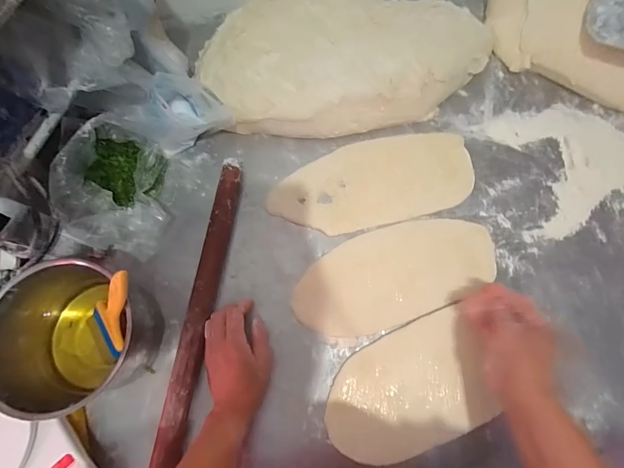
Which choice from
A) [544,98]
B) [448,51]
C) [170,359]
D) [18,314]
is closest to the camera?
[18,314]

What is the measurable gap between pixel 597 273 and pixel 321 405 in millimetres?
423

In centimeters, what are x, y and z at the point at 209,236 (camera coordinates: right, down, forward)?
(-14.1, 0.4, 46.2)

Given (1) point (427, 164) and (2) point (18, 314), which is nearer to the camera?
(2) point (18, 314)

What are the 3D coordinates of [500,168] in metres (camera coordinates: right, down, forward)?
(0.292, -0.102, 0.524)

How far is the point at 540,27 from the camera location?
0.524m

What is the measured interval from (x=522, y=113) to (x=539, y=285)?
0.278 metres

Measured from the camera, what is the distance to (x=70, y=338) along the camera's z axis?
1.399ft

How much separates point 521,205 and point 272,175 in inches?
14.92

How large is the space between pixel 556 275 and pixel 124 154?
2.132 ft

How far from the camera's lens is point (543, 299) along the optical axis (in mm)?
467

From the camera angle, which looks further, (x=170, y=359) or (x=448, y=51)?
(x=448, y=51)

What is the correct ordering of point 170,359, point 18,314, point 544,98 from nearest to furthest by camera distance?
point 18,314 → point 170,359 → point 544,98

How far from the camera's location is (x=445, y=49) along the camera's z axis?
0.502 m

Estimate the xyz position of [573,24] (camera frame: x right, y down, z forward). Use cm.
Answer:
(39.2, -31.4, 50.6)

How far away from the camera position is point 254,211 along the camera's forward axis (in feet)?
1.637

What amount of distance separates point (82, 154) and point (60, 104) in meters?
0.058

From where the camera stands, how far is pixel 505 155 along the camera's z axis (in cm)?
52.9

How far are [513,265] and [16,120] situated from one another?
67.3cm

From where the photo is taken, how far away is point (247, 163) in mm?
522

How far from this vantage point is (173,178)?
1.693 ft

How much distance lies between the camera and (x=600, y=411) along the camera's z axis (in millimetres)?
430

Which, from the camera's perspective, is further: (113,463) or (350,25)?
(350,25)
